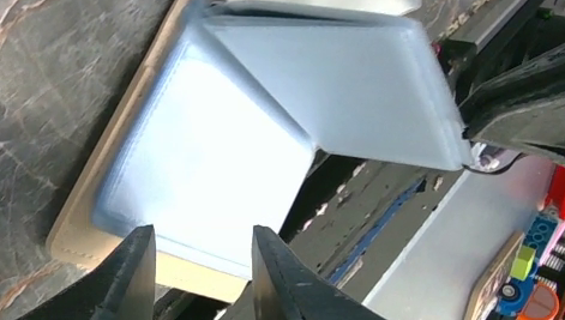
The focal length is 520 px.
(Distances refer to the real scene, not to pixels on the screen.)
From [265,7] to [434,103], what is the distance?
52mm

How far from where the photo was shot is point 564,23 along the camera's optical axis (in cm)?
40.2

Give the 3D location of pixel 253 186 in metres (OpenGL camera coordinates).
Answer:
(-0.011, -0.010, -0.186)

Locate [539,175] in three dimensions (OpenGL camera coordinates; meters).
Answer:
(0.329, -0.021, -0.726)

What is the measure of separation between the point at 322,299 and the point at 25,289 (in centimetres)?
9.0

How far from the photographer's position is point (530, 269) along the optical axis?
0.816m

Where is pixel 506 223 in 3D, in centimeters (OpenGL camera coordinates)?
(26.7, -7.8, -66.8)

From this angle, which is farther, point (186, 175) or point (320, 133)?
point (320, 133)

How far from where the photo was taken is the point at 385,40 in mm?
129

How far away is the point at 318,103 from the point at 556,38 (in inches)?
11.91

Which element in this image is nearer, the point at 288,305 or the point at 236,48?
the point at 288,305

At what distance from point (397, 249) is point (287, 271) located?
10.85 inches

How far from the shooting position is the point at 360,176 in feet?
0.933

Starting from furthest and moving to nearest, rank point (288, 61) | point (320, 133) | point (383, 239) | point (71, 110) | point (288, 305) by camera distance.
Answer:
point (383, 239), point (320, 133), point (288, 61), point (71, 110), point (288, 305)

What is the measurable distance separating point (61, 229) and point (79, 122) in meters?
0.029

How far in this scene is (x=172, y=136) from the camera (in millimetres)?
153

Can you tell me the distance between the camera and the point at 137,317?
9.7 cm

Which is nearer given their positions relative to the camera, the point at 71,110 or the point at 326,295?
the point at 326,295

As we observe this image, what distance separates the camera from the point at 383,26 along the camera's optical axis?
4.97 inches

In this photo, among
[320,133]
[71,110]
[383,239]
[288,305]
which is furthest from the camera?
[383,239]

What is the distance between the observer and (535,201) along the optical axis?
782mm

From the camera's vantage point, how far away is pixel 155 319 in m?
0.194

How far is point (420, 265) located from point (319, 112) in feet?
0.979
